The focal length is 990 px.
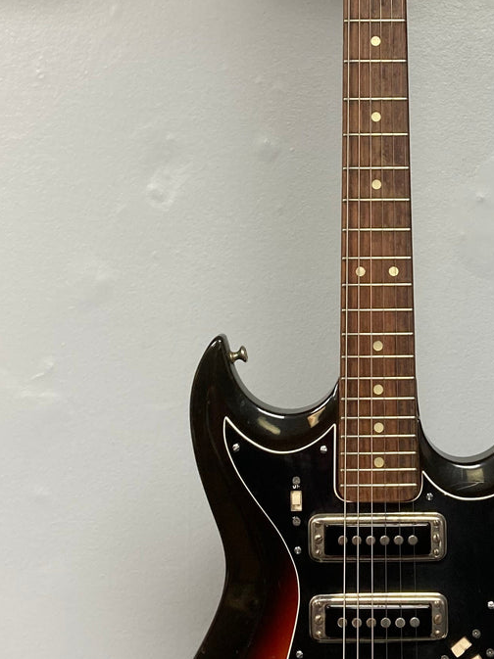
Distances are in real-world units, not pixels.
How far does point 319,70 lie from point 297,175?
0.12 meters

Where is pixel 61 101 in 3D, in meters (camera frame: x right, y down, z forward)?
(-0.20, -0.25, 1.11)

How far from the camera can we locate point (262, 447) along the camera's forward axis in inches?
35.1

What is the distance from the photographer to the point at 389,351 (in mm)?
893

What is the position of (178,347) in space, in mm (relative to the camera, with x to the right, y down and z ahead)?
(-72, 17, 1111)

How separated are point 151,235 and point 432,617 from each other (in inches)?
19.5

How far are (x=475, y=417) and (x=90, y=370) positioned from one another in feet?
1.39

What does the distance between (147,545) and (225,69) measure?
0.53 m

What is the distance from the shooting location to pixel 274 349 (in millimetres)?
1092

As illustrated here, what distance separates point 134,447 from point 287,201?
1.04 ft

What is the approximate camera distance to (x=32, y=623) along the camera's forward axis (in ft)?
3.80

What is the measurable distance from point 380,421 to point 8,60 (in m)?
0.58

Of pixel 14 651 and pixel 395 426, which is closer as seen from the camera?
pixel 395 426

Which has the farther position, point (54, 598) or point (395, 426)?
point (54, 598)

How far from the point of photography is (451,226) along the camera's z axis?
3.48 ft

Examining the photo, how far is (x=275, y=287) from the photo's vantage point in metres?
1.09

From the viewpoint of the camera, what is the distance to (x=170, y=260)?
1105mm

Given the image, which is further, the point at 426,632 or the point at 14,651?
the point at 14,651

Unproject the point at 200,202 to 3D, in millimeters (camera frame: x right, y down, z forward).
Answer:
(-50, -141, 1093)

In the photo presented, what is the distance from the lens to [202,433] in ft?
2.93

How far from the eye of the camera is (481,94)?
3.42 ft
